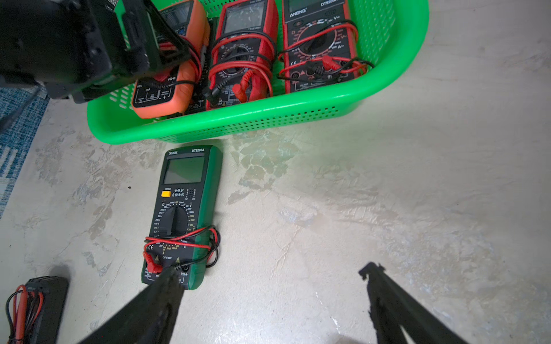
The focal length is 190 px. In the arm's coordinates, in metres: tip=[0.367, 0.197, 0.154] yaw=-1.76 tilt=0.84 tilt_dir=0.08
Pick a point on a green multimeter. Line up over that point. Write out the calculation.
Green multimeter: pixel (192, 165)
Where the gripper would land: (308, 260)
Gap right in the picture ≈ -0.150 m
Gap up in the picture ≈ 0.113 m
Picture right, in the arm's axes = (cos(yaw), sin(yaw)) = (cos(-1.76), sin(-1.76)) = (-0.188, -0.982)
Picture up, in the arm's axes = (-sin(yaw), cos(yaw)) = (0.982, -0.188)
Move = gap right × picture right + gap up × picture up = -0.150 × (-0.188, -0.982) + 0.113 × (0.982, -0.188) = (0.139, 0.126) m
Goal = tip + move = (0.367, 0.197) + (0.139, 0.126) = (0.506, 0.323) m
Length of the move = √(0.139² + 0.126²) = 0.188 m
Lined up already (within 0.02 m)? 0.188 ≥ 0.02, so no
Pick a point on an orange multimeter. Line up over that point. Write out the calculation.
Orange multimeter: pixel (161, 97)
Where the gripper would land: (308, 260)
Gap right in the picture ≈ -0.157 m
Gap up in the picture ≈ 0.175 m
Picture right, in the arm's axes = (cos(yaw), sin(yaw)) = (cos(-1.76), sin(-1.76)) = (-0.188, -0.982)
Picture up, in the arm's axes = (-sin(yaw), cos(yaw)) = (0.982, -0.188)
Move = gap right × picture right + gap up × picture up = -0.157 × (-0.188, -0.982) + 0.175 × (0.982, -0.188) = (0.201, 0.121) m
Goal = tip + move = (0.367, 0.197) + (0.201, 0.121) = (0.568, 0.318) m
Length of the move = √(0.201² + 0.121²) = 0.235 m
Lined up already (within 0.02 m)? 0.235 ≥ 0.02, so no
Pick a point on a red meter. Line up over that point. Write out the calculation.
Red meter: pixel (244, 46)
Where the gripper would land: (308, 260)
Gap right in the picture ≈ -0.058 m
Gap up in the picture ≈ 0.237 m
Picture right, in the arm's axes = (cos(yaw), sin(yaw)) = (cos(-1.76), sin(-1.76)) = (-0.188, -0.982)
Picture up, in the arm's axes = (-sin(yaw), cos(yaw)) = (0.982, -0.188)
Move = gap right × picture right + gap up × picture up = -0.058 × (-0.188, -0.982) + 0.237 × (0.982, -0.188) = (0.244, 0.012) m
Goal = tip + move = (0.367, 0.197) + (0.244, 0.012) = (0.611, 0.209) m
Length of the move = √(0.244² + 0.012²) = 0.244 m
Lined up already (within 0.02 m)? 0.244 ≥ 0.02, so no
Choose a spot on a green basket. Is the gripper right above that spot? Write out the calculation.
Green basket: pixel (391, 22)
Where the gripper would land: (308, 260)
Gap right in the picture ≈ 0.096 m
Gap up in the picture ≈ 0.190 m
Picture right, in the arm's axes = (cos(yaw), sin(yaw)) = (cos(-1.76), sin(-1.76)) = (-0.188, -0.982)
Picture up, in the arm's axes = (-sin(yaw), cos(yaw)) = (0.982, -0.188)
Move = gap right × picture right + gap up × picture up = 0.096 × (-0.188, -0.982) + 0.190 × (0.982, -0.188) = (0.169, -0.130) m
Goal = tip + move = (0.367, 0.197) + (0.169, -0.130) = (0.536, 0.067) m
Length of the move = √(0.169² + (-0.130)²) = 0.213 m
Lined up (within 0.02 m)? 0.213 ≥ 0.02, so no
